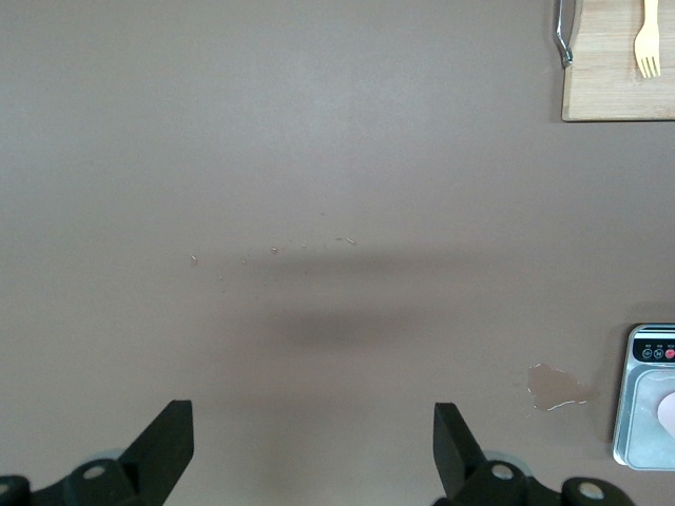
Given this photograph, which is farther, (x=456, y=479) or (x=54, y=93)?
(x=54, y=93)

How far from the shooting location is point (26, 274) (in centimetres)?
52.7

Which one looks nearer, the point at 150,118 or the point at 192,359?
the point at 150,118

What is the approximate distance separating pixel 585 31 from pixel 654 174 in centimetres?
19.0

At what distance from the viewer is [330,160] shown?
493mm

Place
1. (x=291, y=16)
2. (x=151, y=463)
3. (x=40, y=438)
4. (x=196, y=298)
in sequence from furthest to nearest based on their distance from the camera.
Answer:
(x=40, y=438)
(x=196, y=298)
(x=291, y=16)
(x=151, y=463)

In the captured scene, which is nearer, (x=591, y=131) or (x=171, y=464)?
(x=171, y=464)

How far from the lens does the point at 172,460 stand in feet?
0.43

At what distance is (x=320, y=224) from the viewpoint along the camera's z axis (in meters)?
0.51

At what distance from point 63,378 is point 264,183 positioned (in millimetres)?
392

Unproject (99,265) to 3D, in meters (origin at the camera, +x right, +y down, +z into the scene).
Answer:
(-0.311, 0.010, 0.523)

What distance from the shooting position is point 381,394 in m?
0.56

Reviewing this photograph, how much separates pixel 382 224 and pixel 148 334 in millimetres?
343

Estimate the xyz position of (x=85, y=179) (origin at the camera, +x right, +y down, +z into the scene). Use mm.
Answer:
(-314, -96, 500)

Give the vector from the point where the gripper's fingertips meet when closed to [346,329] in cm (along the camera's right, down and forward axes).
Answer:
(1.8, 3.2, 37.5)

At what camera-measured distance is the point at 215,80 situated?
0.47 m

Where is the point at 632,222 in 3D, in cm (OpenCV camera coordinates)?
(36.4, -4.3, 50.6)

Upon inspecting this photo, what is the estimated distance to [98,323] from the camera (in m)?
0.54

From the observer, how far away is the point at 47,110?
0.48 meters

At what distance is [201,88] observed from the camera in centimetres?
47.6

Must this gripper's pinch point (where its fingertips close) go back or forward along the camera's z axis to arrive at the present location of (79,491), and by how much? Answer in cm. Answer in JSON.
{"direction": "back", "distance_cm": 6.8}

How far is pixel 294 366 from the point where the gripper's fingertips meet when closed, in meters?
0.40

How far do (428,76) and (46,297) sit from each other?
1.834 feet

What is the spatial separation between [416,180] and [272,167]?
0.574 ft

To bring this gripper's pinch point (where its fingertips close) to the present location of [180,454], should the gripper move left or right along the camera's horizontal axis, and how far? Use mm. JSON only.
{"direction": "left", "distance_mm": 45}

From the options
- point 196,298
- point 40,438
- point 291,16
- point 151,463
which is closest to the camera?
point 151,463

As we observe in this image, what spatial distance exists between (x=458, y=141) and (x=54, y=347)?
23.32 inches
